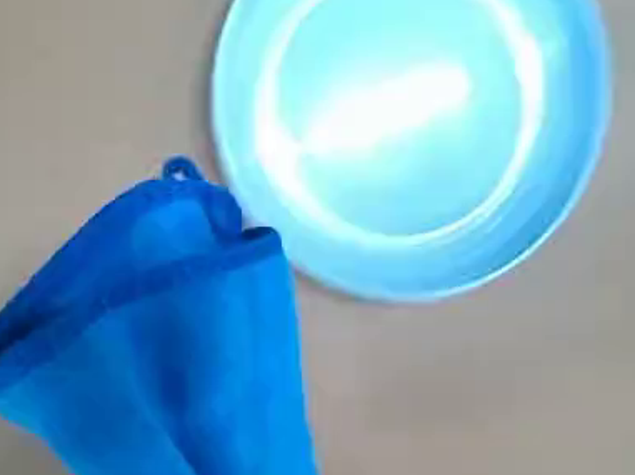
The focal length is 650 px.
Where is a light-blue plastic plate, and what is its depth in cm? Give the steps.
Location: (412, 79)
Endpoints: (212, 106), (609, 106)
Size in the image = 609 - 212 = 397 px
Actual size ≈ 19.9 cm
Distance from the camera = focal length · actual size / size in the image = 650 · 19.9 / 397 = 32.6 cm
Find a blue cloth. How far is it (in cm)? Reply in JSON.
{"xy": [169, 379], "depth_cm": 12.9}
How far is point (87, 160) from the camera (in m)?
0.329
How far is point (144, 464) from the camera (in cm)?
12.3
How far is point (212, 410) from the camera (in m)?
0.132
